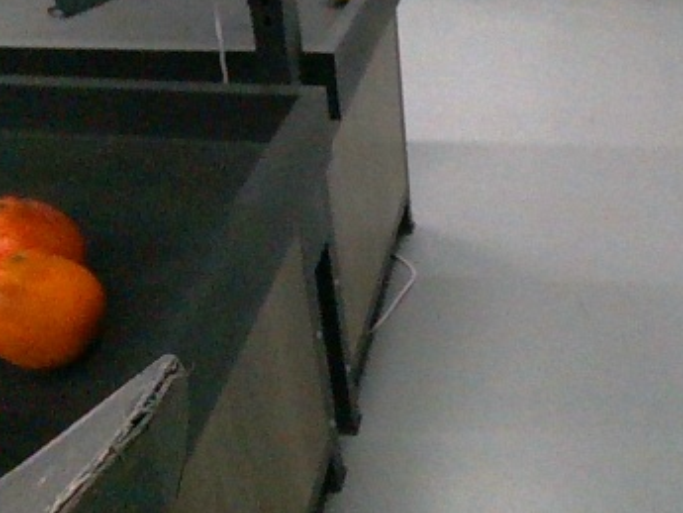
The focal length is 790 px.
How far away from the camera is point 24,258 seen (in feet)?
2.350

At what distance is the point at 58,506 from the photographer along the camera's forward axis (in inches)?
3.03

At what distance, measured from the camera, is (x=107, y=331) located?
2.446 feet

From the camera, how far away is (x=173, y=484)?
9.9 centimetres

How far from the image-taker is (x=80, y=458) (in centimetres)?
8.3

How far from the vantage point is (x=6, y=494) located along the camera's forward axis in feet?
0.262

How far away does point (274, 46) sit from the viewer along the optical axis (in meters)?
0.982

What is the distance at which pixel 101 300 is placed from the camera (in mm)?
734
